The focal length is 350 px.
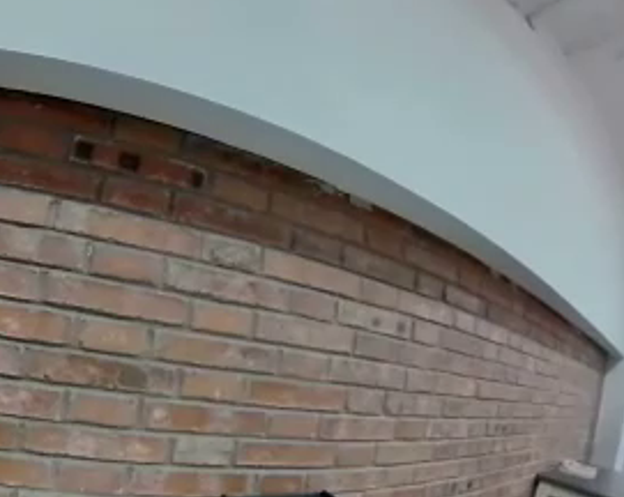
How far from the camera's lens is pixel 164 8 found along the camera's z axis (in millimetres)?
471

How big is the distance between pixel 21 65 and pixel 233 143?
1.144 feet

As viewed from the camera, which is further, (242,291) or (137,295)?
(242,291)

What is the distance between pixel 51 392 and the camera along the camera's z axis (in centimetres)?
38.0

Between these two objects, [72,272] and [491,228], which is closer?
[72,272]

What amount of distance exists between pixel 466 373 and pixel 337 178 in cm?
71.1

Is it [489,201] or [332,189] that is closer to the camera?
[332,189]

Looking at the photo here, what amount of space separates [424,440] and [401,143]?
0.719m

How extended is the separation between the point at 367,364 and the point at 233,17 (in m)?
0.713

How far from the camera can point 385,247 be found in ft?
2.823

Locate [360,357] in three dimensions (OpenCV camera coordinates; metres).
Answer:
(0.113, 0.232, 0.763)

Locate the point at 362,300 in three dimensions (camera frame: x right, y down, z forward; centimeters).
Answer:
(11.2, 11.0, 79.1)

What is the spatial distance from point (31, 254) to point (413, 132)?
2.444ft

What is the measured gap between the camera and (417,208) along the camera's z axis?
77.9cm

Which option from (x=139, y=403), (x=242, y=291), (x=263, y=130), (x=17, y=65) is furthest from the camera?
(x=242, y=291)

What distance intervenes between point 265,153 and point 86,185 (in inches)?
12.10

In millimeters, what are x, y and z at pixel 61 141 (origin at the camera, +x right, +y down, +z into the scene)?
(-381, -197, 467)

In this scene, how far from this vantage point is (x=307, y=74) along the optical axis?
60.7cm

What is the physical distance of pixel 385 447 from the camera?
30.78 inches

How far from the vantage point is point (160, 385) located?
19.19 inches

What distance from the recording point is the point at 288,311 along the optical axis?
2.187 feet

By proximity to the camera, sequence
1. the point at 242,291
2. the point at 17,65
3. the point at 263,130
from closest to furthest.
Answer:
the point at 17,65, the point at 263,130, the point at 242,291

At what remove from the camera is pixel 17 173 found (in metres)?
0.415
